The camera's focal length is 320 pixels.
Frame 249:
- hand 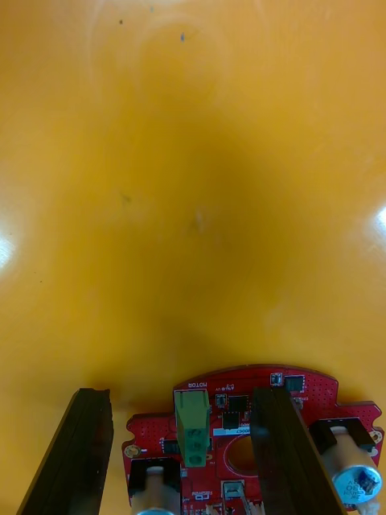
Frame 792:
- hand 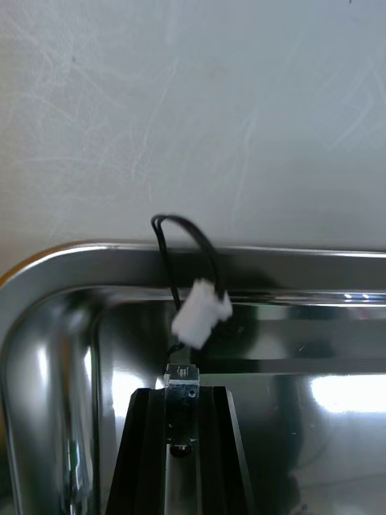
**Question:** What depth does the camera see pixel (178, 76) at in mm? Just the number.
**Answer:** 97

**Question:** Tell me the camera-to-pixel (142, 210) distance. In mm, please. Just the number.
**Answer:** 107

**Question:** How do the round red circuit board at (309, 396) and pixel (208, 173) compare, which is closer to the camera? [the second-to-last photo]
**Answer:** pixel (208, 173)

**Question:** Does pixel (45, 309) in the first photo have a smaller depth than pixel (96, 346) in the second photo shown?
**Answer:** yes

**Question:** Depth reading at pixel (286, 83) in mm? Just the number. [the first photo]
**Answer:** 66

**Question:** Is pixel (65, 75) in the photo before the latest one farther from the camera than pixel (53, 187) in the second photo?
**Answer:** no

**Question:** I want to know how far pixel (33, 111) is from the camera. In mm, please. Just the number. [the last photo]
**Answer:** 98

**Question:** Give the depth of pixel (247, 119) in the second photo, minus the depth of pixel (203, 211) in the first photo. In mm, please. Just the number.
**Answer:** 24

